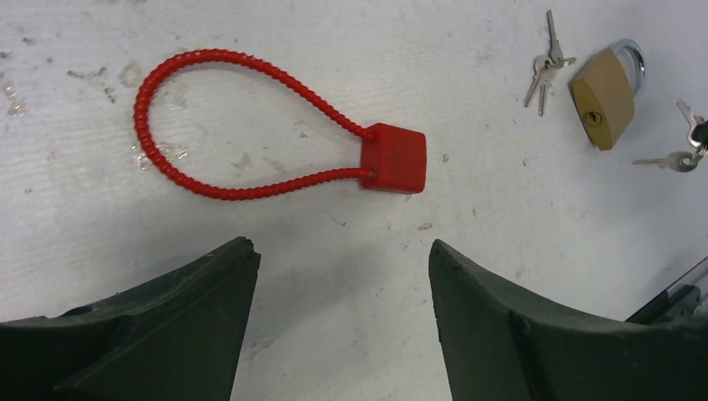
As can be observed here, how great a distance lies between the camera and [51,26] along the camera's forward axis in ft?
0.43

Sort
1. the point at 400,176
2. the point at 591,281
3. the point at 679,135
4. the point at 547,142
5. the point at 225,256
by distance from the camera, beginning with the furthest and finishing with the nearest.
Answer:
the point at 679,135 → the point at 591,281 → the point at 547,142 → the point at 400,176 → the point at 225,256

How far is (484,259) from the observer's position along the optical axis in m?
0.25

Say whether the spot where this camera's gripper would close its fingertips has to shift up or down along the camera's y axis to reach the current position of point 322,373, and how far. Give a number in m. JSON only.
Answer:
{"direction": "down", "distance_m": 0.072}

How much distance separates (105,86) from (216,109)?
0.04m

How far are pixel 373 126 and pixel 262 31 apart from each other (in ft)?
0.23

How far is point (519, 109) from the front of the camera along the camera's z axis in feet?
0.85

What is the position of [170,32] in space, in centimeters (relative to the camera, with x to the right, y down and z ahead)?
(-7.7, -7.3, 15.1)

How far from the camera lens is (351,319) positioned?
19.7 centimetres

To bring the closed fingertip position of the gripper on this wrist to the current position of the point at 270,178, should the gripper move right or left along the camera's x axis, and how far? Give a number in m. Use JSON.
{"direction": "left", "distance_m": 0.034}

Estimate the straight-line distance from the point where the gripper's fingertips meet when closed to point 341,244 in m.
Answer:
0.04

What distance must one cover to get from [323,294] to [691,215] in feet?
1.50

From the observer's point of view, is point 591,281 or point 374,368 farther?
point 591,281

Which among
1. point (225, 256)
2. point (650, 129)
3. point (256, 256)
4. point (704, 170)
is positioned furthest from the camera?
point (704, 170)

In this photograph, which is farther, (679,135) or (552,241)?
(679,135)

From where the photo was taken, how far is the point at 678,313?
377 millimetres

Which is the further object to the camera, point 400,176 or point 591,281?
point 591,281

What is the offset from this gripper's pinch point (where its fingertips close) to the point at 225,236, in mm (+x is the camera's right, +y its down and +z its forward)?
(-52, -3, 15)

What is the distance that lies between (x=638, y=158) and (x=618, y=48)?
108 mm

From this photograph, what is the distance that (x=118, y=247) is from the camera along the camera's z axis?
145mm

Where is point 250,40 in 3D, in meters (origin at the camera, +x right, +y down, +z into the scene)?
(-0.047, -0.076, 0.167)

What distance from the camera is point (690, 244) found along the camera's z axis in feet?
1.33

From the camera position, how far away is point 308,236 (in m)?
0.18

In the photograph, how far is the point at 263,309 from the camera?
0.570 feet

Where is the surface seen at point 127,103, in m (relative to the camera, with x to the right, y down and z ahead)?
(-0.091, -0.041, 0.144)

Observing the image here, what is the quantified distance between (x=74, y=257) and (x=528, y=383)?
0.16m

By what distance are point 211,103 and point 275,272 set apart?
0.275ft
